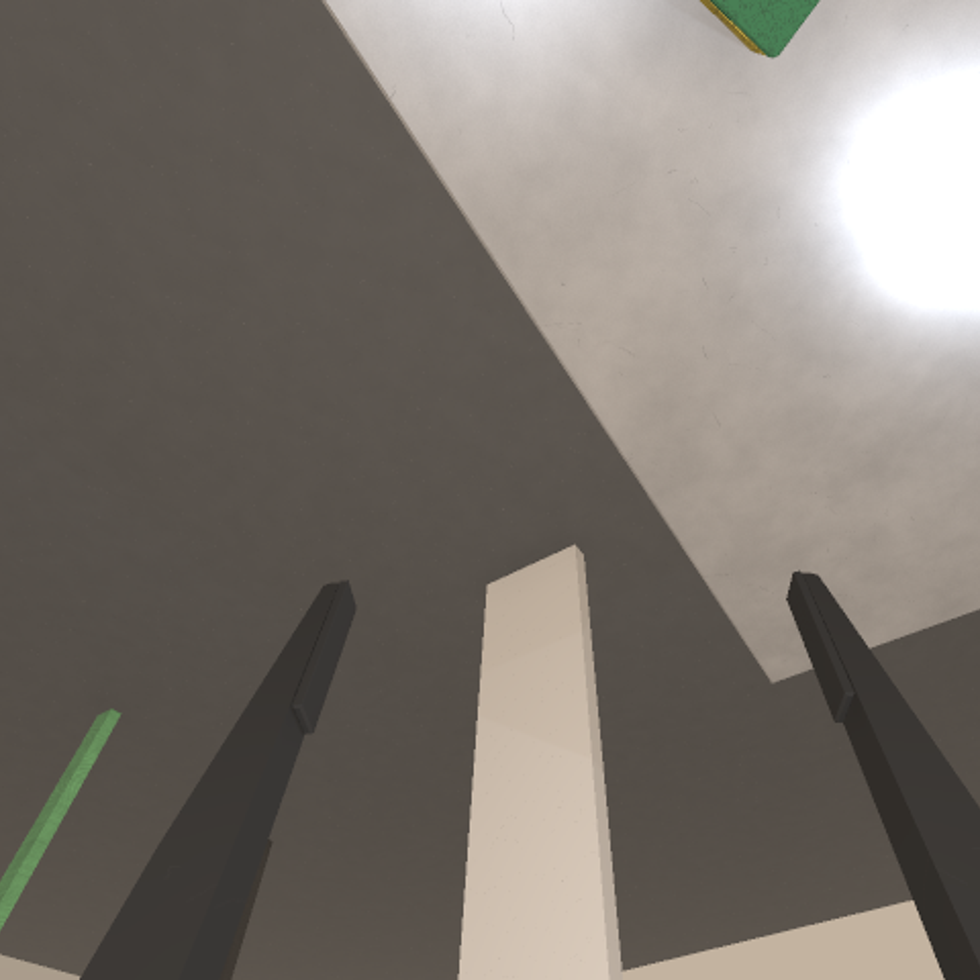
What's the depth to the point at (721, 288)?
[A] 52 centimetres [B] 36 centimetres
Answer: B
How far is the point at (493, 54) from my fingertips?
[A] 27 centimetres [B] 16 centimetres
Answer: A
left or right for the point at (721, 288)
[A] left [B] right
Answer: B
